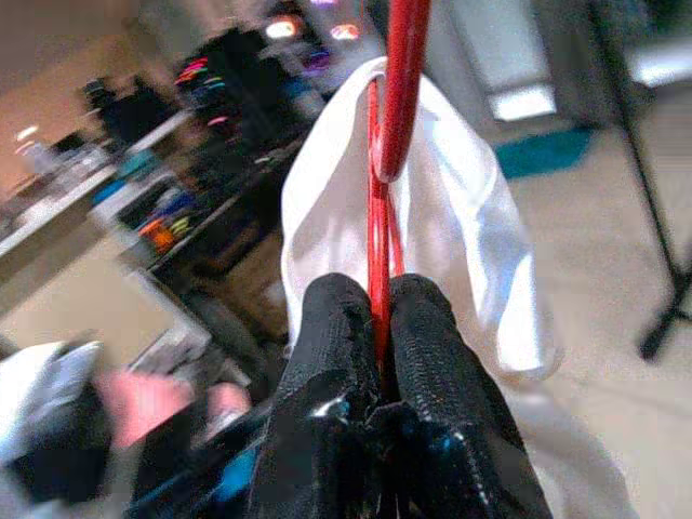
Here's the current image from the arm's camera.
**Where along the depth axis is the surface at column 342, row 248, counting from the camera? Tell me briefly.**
15.8 cm, roughly.

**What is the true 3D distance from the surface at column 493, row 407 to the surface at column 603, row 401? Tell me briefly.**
Approximately 104.7 cm.

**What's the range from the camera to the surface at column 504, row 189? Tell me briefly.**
Looks like 16.1 cm.

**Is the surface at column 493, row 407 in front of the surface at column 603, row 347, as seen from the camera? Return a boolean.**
true

